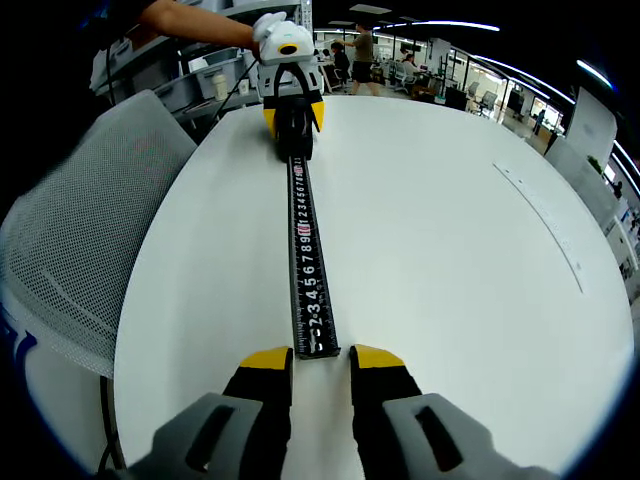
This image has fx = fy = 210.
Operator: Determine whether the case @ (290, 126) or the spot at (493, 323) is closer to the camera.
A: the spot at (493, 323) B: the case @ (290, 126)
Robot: A: the spot at (493, 323)
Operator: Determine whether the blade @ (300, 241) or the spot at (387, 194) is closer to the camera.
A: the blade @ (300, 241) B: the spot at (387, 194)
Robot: A: the blade @ (300, 241)
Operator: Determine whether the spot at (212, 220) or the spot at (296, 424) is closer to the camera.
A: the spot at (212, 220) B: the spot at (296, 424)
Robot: B: the spot at (296, 424)
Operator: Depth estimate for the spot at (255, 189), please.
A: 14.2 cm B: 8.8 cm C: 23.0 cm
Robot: C: 23.0 cm
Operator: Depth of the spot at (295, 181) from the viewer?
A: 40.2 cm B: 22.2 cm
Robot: B: 22.2 cm
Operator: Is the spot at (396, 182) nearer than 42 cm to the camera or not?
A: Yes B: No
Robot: A: Yes
